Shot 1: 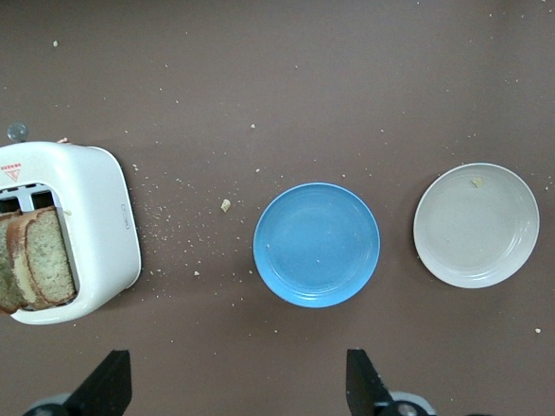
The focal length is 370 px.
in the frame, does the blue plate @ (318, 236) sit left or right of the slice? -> right
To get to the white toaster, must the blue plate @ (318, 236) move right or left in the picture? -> left
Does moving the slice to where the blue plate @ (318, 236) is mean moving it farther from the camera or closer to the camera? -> farther
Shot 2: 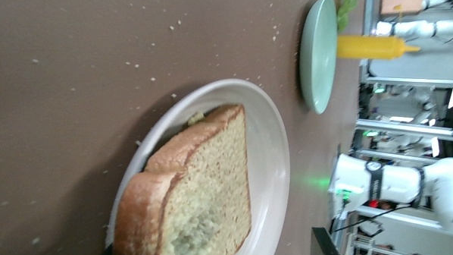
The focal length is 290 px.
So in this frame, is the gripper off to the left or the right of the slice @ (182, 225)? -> right
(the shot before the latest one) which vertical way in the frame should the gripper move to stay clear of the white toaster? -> down
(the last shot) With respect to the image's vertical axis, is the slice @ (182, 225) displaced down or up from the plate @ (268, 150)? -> down
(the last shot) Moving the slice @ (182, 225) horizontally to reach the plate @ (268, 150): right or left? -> right
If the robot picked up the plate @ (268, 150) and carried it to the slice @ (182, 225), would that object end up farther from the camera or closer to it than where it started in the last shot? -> closer
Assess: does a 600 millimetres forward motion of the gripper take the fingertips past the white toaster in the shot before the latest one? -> Yes.
